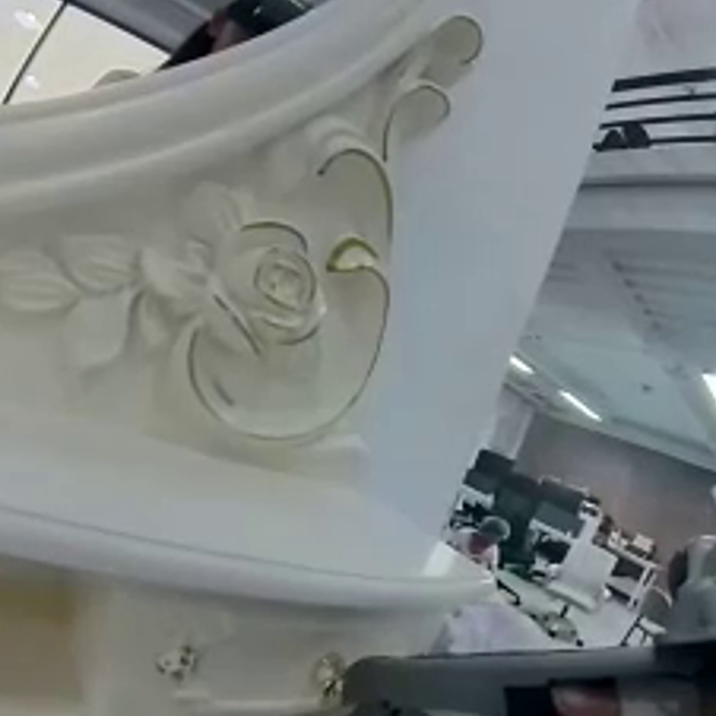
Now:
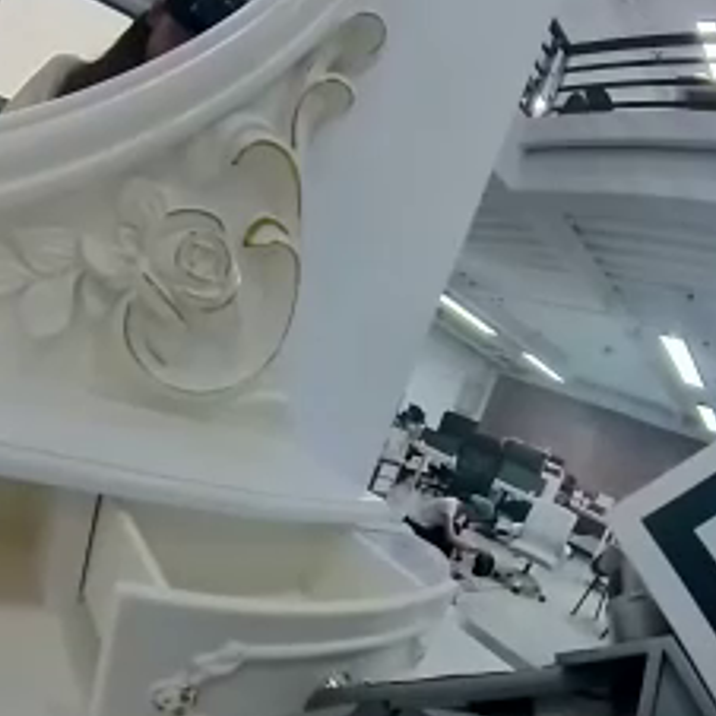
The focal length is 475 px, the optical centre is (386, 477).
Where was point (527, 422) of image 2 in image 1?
[563, 462]
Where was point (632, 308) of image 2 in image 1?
[672, 346]
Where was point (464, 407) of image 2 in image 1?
[499, 445]
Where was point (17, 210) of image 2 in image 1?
[65, 212]
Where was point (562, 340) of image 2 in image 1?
[600, 379]
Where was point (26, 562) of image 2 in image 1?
[63, 642]
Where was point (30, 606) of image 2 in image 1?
[65, 705]
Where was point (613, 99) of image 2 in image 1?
[651, 136]
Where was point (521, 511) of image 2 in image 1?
[558, 552]
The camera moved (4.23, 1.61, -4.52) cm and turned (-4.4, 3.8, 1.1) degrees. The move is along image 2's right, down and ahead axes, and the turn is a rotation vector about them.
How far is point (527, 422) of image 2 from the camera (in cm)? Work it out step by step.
Match in image 1: (563, 462)
Lens distortion: small
Corrected for the turn = (563, 462) rotated by (4.4, -3.8, -1.1) degrees = (528, 423)
Disparity in x = 528 - 527 = 1 px, too small to triangulate
Depth: about 517.3 cm
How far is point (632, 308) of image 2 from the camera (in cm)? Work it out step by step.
Match in image 1: (672, 346)
Lens distortion: too large to triangulate
Depth: about 396.1 cm
